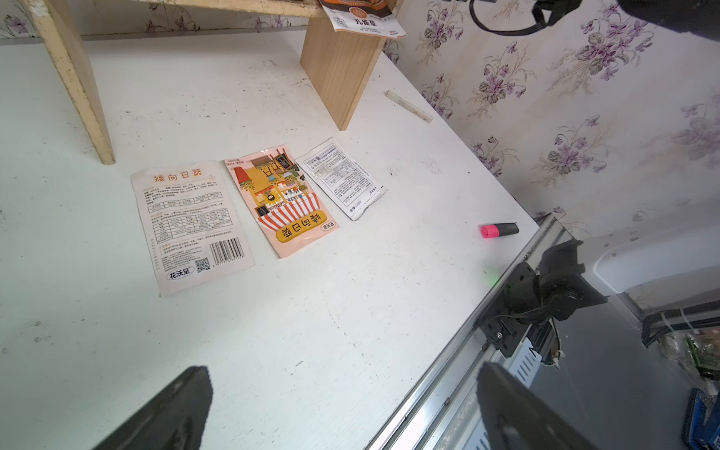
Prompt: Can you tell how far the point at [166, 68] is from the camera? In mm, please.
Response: 465 millimetres or so.

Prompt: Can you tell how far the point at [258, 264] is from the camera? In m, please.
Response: 0.379 metres from the camera.

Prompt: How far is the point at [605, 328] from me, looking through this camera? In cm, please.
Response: I'd estimate 61.1 centimetres.

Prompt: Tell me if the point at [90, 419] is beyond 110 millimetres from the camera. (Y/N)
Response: Y.

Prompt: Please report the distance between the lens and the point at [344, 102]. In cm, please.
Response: 53.6 centimetres, roughly.

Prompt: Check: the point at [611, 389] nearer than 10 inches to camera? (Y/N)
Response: N.

